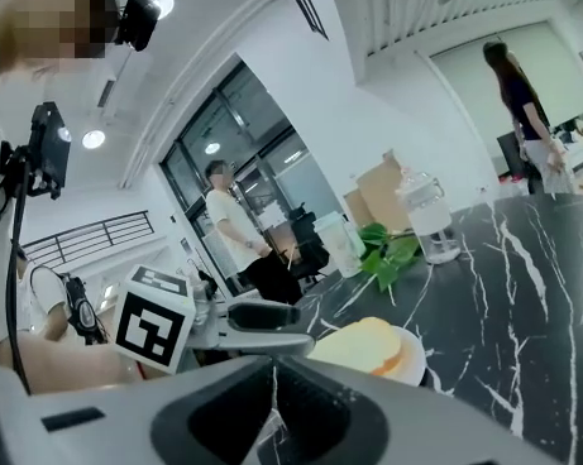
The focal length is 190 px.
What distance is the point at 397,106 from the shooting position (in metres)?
2.51

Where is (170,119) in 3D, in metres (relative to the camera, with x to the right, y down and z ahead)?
(-2.776, -2.800, 3.759)

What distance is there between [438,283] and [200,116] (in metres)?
5.34

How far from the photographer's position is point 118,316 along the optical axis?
105 mm

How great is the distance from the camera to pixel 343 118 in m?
2.84

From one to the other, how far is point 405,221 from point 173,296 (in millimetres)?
3146

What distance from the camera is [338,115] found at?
2.86m

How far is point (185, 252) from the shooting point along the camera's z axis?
4512 millimetres

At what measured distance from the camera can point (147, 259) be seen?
4.53m

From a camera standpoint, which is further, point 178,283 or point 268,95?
point 268,95

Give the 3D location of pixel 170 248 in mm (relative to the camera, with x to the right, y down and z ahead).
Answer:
(-3423, 369, 4741)

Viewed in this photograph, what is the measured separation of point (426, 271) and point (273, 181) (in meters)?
3.63

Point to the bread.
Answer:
[371,341]

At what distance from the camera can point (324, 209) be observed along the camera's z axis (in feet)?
11.66

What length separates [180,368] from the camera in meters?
0.12

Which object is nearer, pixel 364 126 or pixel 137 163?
pixel 364 126

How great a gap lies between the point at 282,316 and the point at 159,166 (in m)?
6.09

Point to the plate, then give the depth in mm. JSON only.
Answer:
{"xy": [411, 365], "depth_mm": 164}

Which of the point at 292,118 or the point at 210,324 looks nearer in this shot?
the point at 210,324
